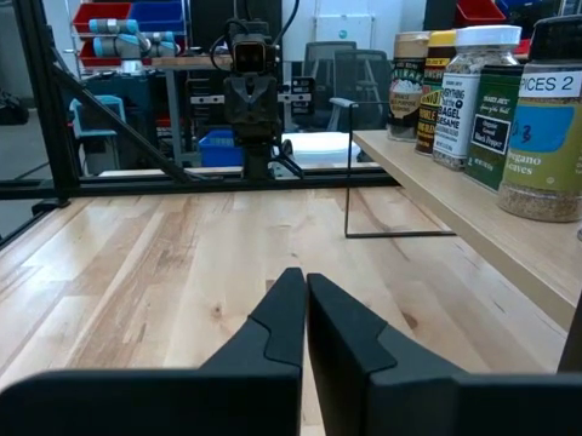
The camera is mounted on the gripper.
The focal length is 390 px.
the spot at pixel <507, 165> distance from lens	24.0 cm
point-to-point distance the spot at pixel <340, 300>–the spot at pixel <375, 72>	395.1 cm
nearer the camera, the spot at pixel <160, 356> or the spot at pixel <4, 23>	The spot at pixel <160, 356>
the spot at pixel <375, 72> camera distance	370.6 cm
depth of the spot at pixel <423, 214>	63.4 cm
the spot at pixel <154, 173> depth (from camera)	80.9 cm
